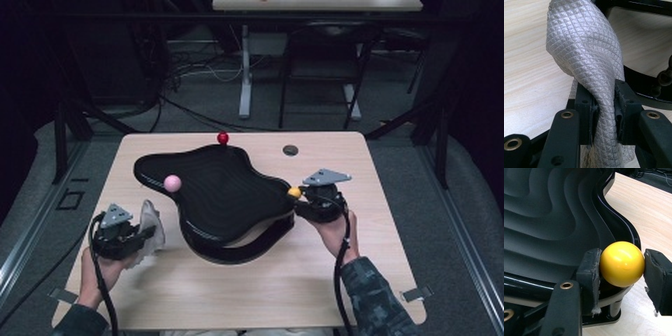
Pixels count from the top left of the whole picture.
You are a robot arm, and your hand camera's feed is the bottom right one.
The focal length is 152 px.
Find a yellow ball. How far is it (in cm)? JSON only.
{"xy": [622, 263], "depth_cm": 9.2}
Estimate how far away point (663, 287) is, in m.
0.076
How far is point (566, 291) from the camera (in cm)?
6.6
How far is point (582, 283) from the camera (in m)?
0.075
